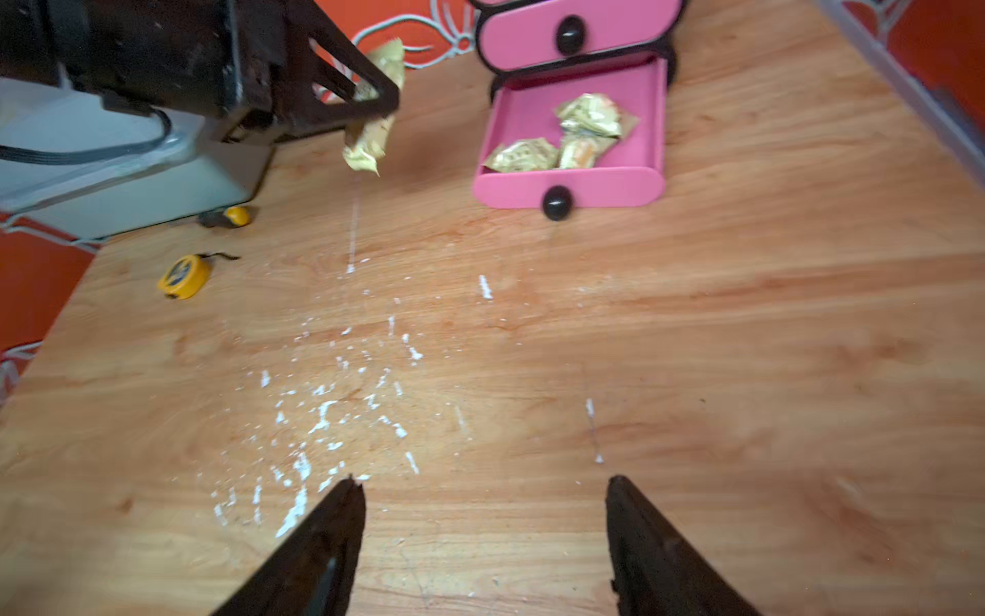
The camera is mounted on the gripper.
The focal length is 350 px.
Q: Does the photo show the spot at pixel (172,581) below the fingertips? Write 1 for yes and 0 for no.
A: 1
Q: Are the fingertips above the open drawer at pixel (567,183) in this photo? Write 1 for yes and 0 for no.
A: 0
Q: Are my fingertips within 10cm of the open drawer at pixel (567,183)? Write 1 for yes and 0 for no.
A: 0
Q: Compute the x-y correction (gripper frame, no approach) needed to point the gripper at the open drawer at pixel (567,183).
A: right: 7.7cm; up: 3.5cm
